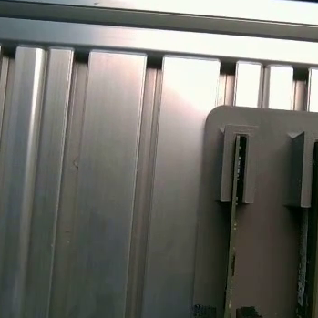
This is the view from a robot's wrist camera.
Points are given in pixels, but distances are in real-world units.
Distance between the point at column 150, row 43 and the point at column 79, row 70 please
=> 4.2cm
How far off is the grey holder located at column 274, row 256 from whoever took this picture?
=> 17.3cm
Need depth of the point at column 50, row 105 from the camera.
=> 20.3cm
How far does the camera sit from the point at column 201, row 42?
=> 19.7cm
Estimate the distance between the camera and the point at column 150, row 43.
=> 20.0cm
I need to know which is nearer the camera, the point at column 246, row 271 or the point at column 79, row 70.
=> the point at column 246, row 271
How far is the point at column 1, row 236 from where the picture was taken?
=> 19.8cm
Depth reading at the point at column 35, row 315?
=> 19.2cm
